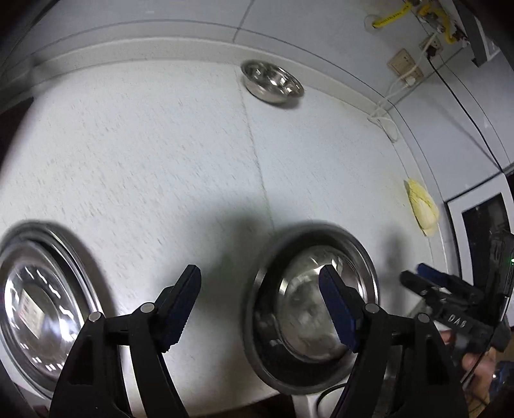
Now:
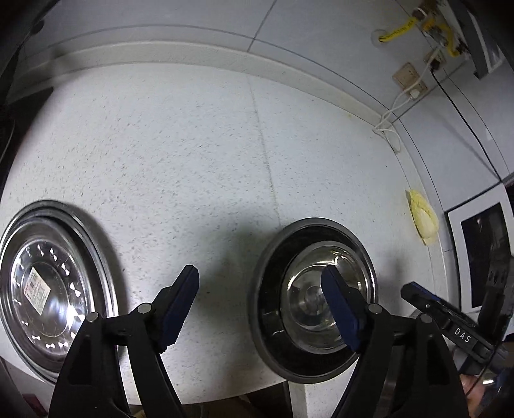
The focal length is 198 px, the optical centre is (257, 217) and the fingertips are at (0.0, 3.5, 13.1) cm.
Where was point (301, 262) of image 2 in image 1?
[296, 267]
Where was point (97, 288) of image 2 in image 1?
[86, 309]
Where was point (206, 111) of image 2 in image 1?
[189, 108]
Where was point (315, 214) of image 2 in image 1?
[310, 213]
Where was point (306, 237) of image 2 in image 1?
[301, 241]
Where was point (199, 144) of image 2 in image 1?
[182, 145]
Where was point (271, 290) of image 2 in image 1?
[266, 297]
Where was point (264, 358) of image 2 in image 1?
[257, 369]
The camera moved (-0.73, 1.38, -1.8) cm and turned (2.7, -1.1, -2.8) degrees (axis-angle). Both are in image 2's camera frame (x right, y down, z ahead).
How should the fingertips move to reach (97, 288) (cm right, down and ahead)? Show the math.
Match in image 1: (86, 309)
Lens distortion: too large to triangulate
Depth by eye ≈ 13.1 cm
Right of the camera ≈ -15.0 cm
Down from the camera ≈ 6.7 cm
From the fingertips = (right, down, depth) - fingertips = (-15.0, 6.7, 13.1) - (0.0, 3.5, 13.1) = (-15.0, 3.2, 0.0) cm
Between the fingers? no
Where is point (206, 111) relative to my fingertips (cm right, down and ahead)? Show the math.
Match in image 1: (189, 108)
Lens distortion: too large to triangulate
Depth by eye ≈ 26.7 cm
Right of the camera ≈ -7.9 cm
Down from the camera ≈ -16.3 cm
From the fingertips = (right, down, depth) - fingertips = (-7.9, -16.3, 26.7) - (0.0, 3.5, 13.1) = (-7.9, -19.8, 13.6) cm
Between the fingers? no
